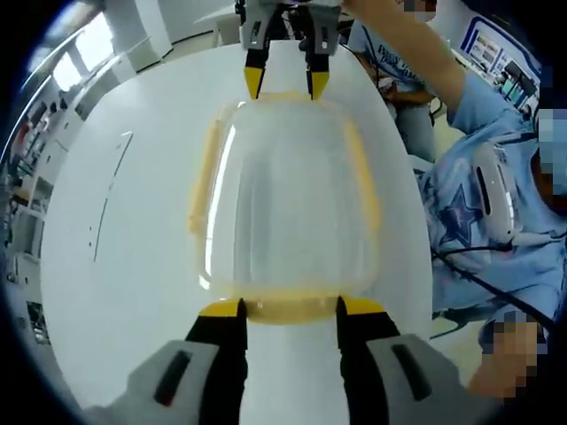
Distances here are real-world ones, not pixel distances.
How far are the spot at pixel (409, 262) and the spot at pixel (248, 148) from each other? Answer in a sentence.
The straight-line distance between the spot at pixel (409, 262) and the spot at pixel (248, 148) is 0.264m.

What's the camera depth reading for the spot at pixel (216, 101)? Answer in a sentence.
Along the camera's viewing axis, the spot at pixel (216, 101) is 0.313m out.

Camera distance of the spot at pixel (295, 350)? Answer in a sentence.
The spot at pixel (295, 350) lies at roughly 0.171m from the camera.

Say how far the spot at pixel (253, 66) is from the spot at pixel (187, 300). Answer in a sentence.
The actual distance between the spot at pixel (253, 66) and the spot at pixel (187, 300) is close to 0.285m.

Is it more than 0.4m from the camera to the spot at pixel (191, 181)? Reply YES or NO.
NO.

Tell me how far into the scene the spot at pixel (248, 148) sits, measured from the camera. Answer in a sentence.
Seen from the camera, the spot at pixel (248, 148) lies at a depth of 0.235m.

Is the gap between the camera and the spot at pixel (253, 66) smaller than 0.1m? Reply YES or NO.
NO.

